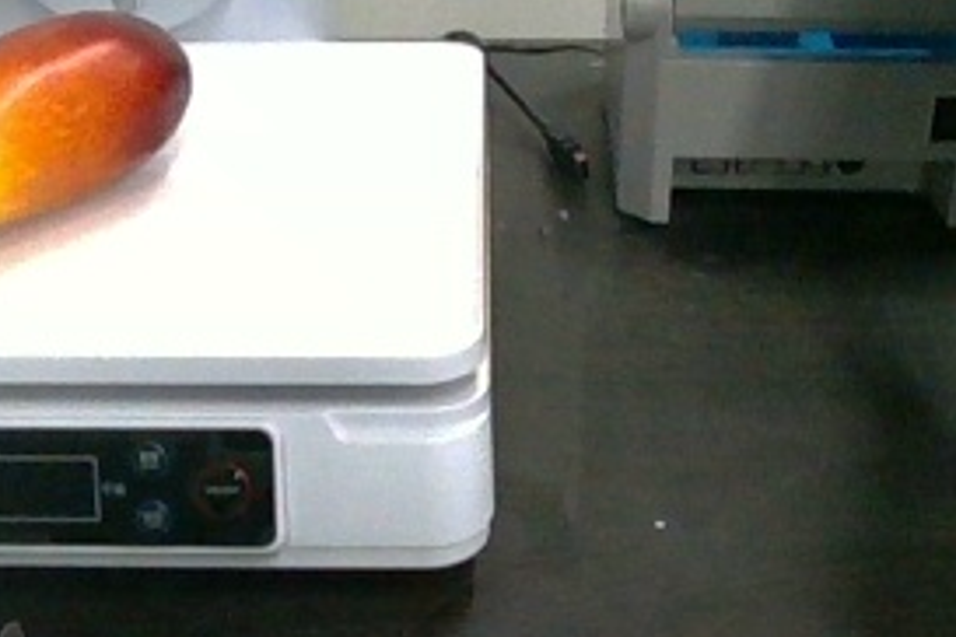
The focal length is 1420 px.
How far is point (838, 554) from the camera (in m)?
0.46
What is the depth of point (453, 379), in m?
0.41
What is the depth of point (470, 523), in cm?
42.1
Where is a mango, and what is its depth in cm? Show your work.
Pixel: (54, 106)
Endpoints: (16, 29), (73, 202)
Size in the image = sqrt((73 - 16)**2 + (202 - 29)**2) = 182 px
True size ~ 6.0 cm
Depth = focal length * true size / size in the image = 1420 * 6.0 / 182 = 46.8 cm
